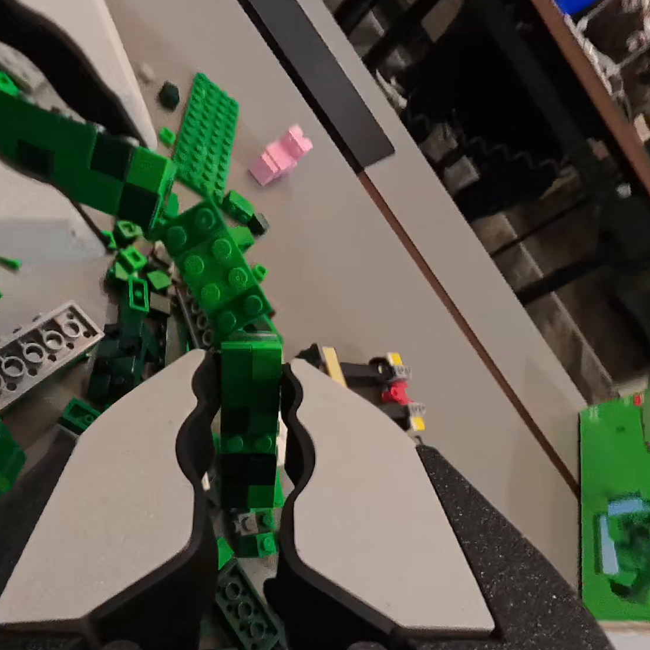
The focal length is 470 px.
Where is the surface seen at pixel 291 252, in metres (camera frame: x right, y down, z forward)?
(-0.023, -0.042, 0.296)

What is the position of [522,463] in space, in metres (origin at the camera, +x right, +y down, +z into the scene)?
(0.154, 0.114, 0.396)

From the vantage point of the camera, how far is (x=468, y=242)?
1.787ft

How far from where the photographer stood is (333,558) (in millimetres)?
68

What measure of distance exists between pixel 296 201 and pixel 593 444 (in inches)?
14.91

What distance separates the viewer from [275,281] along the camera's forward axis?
27.0 centimetres

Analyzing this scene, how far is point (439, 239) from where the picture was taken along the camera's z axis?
488 millimetres

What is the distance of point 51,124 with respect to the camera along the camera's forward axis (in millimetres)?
102

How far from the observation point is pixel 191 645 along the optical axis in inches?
5.42

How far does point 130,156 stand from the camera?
0.349 feet

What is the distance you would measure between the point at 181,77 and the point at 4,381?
0.236 metres

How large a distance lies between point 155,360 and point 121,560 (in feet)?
0.409

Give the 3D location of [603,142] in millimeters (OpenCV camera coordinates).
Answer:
(749, -483, 1559)

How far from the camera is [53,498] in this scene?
7.0 cm

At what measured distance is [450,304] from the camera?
0.437 m
